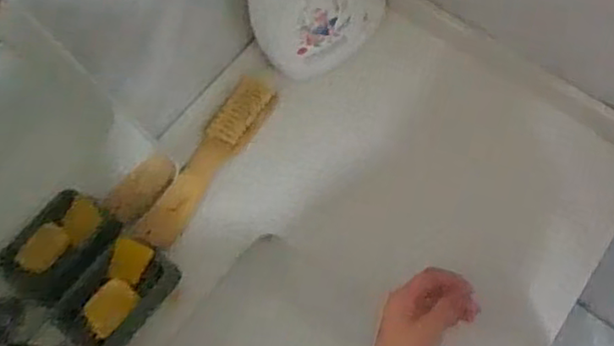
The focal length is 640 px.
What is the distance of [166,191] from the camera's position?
80.2cm

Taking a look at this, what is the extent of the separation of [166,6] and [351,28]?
0.748 ft

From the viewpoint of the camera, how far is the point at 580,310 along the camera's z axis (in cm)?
134.9

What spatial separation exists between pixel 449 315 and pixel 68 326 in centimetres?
42.2

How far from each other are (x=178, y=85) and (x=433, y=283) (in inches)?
14.85

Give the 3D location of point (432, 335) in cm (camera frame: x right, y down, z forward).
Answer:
(11.5, 14.3, 57.4)

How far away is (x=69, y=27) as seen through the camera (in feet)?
1.993

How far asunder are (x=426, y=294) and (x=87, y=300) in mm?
384

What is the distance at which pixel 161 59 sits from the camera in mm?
717

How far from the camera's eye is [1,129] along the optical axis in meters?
1.008

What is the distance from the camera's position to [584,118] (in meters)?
0.743

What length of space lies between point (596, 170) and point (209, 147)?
479mm

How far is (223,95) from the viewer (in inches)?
31.86

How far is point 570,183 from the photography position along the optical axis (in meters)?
0.768

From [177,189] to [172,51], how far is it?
0.559 feet

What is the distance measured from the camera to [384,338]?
57.0 centimetres

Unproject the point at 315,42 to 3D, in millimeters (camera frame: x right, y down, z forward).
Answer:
(14, -158, 768)

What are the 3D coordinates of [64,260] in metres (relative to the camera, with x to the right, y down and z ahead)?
(-0.256, 0.090, 0.781)
